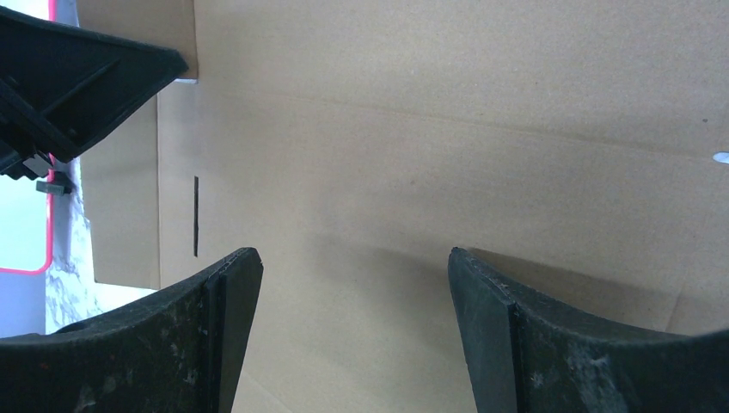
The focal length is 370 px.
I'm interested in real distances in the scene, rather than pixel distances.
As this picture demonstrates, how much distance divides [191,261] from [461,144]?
23.6cm

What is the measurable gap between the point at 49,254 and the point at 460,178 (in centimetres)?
58.3

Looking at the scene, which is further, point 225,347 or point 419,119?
point 419,119

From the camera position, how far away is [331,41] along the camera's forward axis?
19.3 cm

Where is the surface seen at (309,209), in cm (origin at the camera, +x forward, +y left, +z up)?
(20.7, 3.2, 0.0)

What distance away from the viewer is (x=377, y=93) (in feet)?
0.575

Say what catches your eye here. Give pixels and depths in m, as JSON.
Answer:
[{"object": "short slit", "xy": [195, 216], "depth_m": 0.285}]

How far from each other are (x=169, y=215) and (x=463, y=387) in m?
0.268

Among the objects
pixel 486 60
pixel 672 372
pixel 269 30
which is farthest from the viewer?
pixel 269 30

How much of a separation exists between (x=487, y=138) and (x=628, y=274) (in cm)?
6.6

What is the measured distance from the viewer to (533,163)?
0.438 feet

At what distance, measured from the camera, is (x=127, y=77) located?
20.0cm

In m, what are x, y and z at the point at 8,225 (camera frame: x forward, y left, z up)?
(0.473, 0.460, -0.022)

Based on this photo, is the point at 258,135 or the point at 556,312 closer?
the point at 556,312

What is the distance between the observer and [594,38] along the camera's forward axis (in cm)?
12.1

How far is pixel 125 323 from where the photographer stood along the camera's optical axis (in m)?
0.074

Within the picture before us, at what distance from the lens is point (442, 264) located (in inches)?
6.20

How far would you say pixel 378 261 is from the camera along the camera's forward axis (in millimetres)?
178
